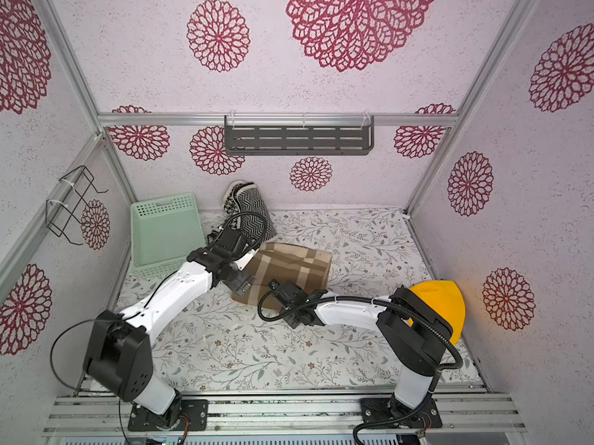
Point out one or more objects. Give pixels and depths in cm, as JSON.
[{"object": "aluminium base rail", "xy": [71, 417], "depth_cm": 76.8}]
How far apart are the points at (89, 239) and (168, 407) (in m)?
0.599
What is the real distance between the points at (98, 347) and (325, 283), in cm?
74.1
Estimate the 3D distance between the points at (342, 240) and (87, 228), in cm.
91.6
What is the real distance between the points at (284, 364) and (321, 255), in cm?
41.7
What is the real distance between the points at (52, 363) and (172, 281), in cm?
21.1
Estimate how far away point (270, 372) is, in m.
0.828
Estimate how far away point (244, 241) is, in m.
0.691
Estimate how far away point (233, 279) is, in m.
0.741
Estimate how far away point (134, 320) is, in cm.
45.6
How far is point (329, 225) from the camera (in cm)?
120.0
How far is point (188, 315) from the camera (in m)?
0.945
